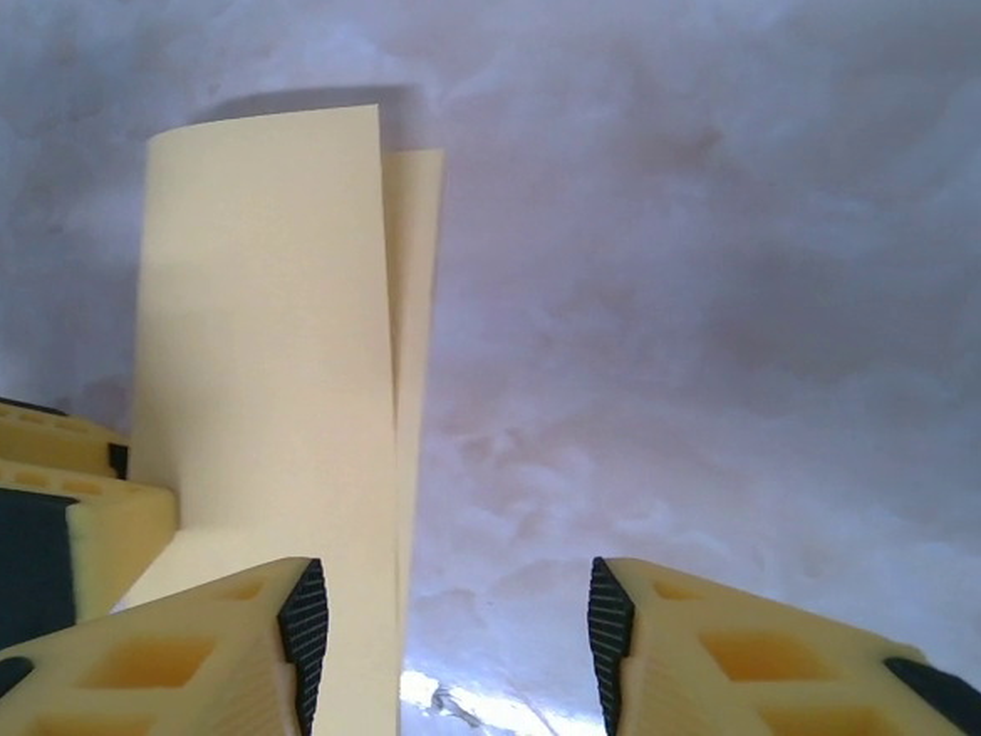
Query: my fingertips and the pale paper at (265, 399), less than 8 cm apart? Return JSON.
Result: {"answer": false}
